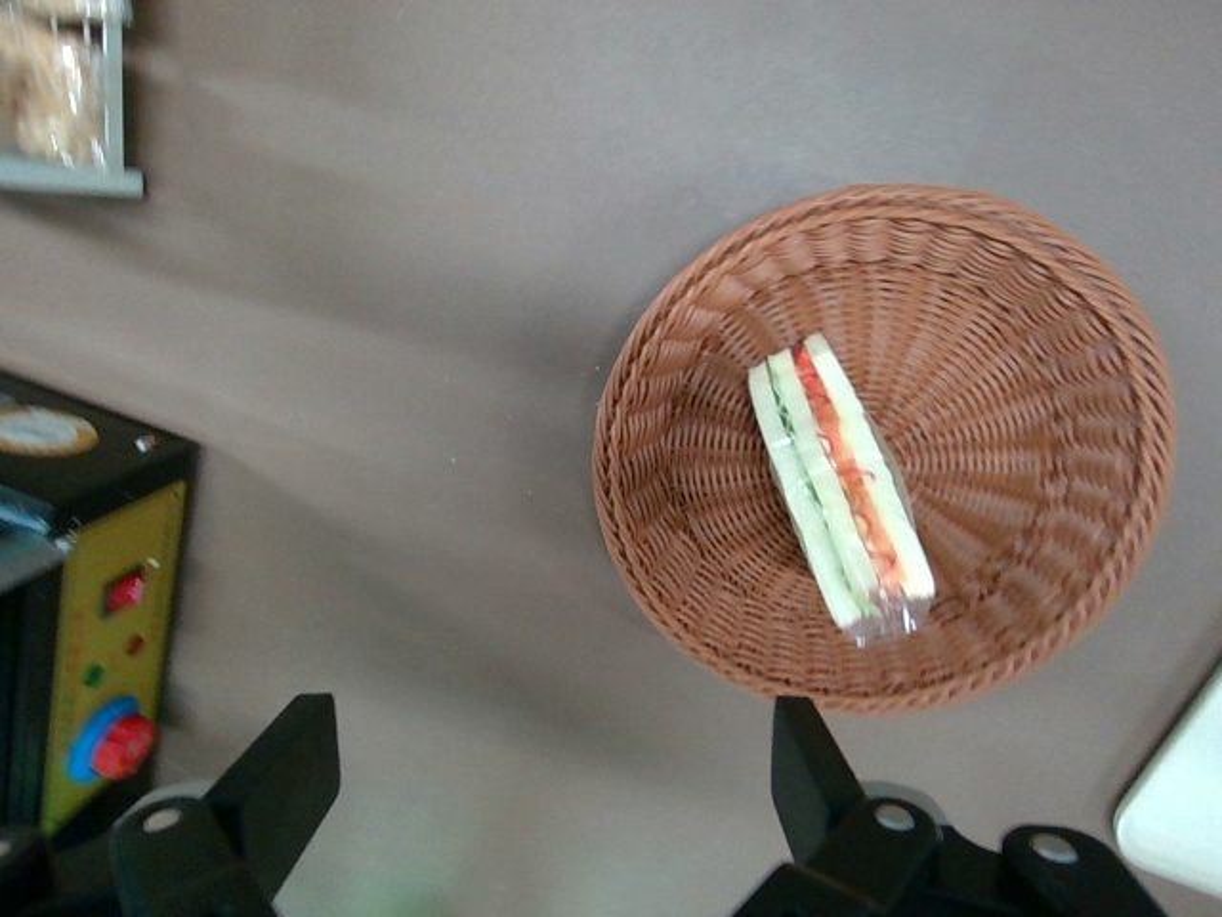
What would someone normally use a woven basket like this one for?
Holding or serving food

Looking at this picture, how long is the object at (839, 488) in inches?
6.1 in

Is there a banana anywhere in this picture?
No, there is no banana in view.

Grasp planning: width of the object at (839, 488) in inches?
2.0 in

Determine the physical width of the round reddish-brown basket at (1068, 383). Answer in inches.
11.5 in

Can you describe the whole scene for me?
A wrapped sandwich lies in a round wicker basket on a plain greyish surface. On the left are part of a black and yellow machine with a red knob and a rack holding something in clear wrapping. Two black gripper fingers reach in from the bottom, and the corner of a white object shows at the right.

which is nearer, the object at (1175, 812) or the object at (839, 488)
the object at (839, 488)

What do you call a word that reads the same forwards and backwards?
A palindrome

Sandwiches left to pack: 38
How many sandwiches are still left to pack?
38 sandwiches

